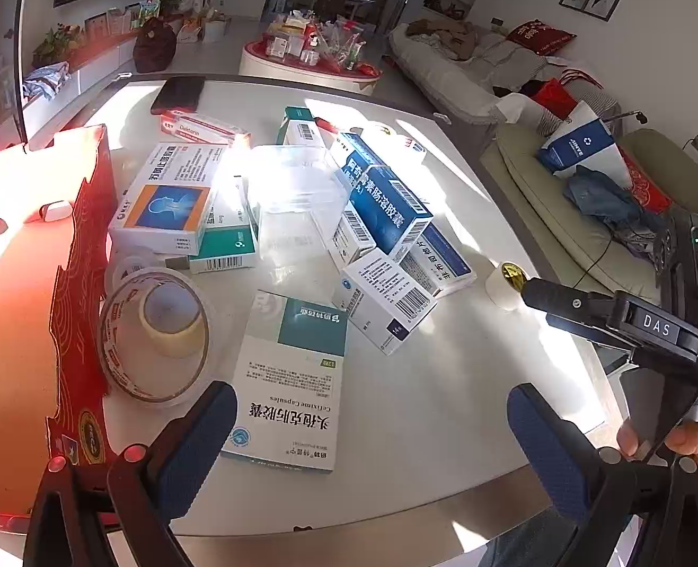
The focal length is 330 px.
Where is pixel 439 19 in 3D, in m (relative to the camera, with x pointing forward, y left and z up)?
(2.678, -0.959, 3.017)

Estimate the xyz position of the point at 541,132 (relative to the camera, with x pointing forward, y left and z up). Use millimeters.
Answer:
(1318, -971, 785)

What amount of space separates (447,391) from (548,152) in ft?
3.977

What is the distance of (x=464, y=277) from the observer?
0.996 feet

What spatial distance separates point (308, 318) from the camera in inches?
9.48

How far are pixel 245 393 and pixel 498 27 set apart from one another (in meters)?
3.932

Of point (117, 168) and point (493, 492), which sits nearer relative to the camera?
point (493, 492)

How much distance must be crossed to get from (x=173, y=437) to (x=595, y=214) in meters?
1.180

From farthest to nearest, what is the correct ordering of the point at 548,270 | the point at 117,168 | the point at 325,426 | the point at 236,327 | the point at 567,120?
the point at 567,120
the point at 548,270
the point at 117,168
the point at 236,327
the point at 325,426

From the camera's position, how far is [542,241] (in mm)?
993

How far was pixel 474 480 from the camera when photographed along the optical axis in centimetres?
20.6

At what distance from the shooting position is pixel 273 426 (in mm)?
186

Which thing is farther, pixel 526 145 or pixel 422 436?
pixel 526 145

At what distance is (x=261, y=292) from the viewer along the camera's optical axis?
24.3 centimetres

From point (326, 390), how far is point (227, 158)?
0.792ft

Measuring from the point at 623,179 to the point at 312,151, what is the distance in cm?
127.2

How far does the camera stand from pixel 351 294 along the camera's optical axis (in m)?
0.254

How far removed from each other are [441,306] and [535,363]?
4.92 inches

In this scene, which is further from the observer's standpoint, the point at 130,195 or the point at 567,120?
the point at 567,120

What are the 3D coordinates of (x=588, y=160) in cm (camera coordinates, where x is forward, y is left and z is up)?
(91.2, -89.0, 47.3)

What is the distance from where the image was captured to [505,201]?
1.699 ft

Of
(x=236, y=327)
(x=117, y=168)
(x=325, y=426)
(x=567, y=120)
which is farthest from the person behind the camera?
(x=567, y=120)

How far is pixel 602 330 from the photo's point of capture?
0.142 metres
